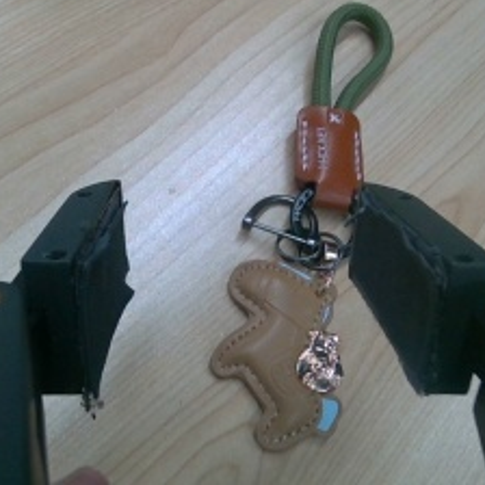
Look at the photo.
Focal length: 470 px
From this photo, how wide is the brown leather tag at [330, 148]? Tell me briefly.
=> Close to 2.5 cm.
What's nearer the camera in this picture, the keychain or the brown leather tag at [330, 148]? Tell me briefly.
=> That would be the keychain.
